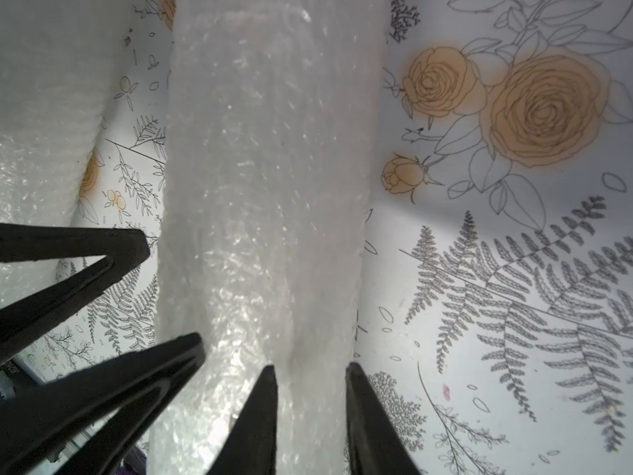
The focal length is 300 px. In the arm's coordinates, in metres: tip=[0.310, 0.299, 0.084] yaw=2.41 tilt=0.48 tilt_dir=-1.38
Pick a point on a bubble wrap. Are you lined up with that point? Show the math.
Bubble wrap: at (13, 18)
Where the gripper would land: (360, 289)
Error right in the picture ≈ -0.150 m
Error up in the picture ≈ 0.123 m
Picture right, in the arm's axes = (cos(yaw), sin(yaw)) = (cos(2.41), sin(2.41)) = (-0.744, 0.668)
Picture up, in the arm's axes = (-sin(yaw), cos(yaw)) = (-0.668, -0.744)
Move = error right × picture right + error up × picture up = -0.150 × (-0.744, 0.668) + 0.123 × (-0.668, -0.744) = (0.029, -0.192) m
New position = tip + move = (0.310, 0.299) + (0.029, -0.192) = (0.339, 0.107) m
Distance to move = √(0.029² + (-0.192)²) = 0.194 m
Lined up (within 0.02 m)? 0.194 ≥ 0.02, so no
